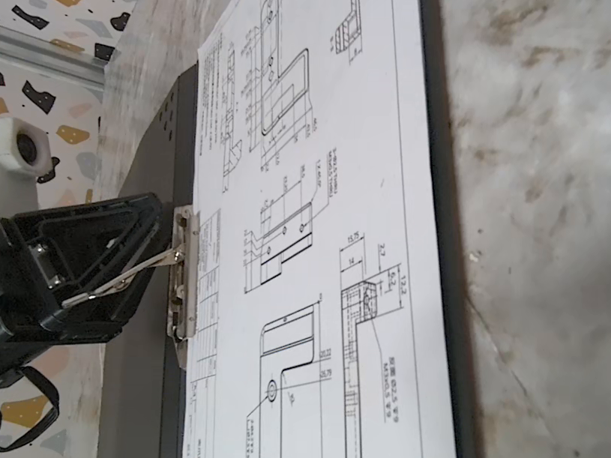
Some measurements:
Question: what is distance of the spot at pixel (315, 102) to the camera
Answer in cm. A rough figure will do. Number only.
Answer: 21

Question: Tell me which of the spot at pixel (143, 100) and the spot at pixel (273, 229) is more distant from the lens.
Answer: spot at pixel (143, 100)

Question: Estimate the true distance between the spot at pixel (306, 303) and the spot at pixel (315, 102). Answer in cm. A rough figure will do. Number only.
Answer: 8

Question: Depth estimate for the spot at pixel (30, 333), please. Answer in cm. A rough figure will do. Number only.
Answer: 31

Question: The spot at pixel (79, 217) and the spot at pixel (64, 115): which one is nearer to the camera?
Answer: spot at pixel (79, 217)

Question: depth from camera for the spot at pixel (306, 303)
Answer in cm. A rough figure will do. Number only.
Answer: 20

